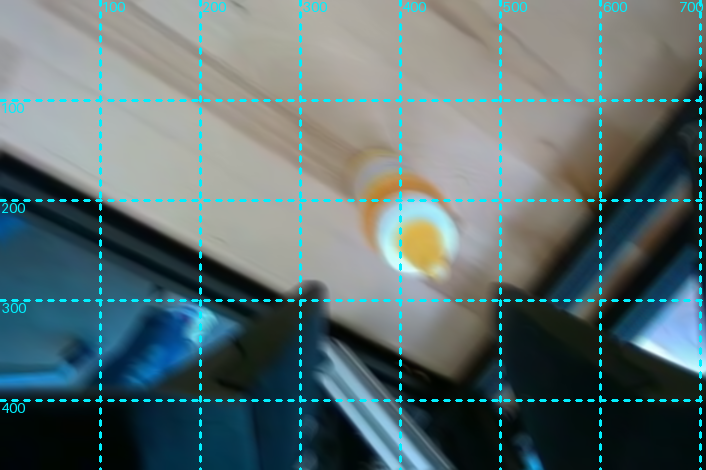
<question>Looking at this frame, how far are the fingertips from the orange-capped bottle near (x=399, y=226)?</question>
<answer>45 millimeters</answer>
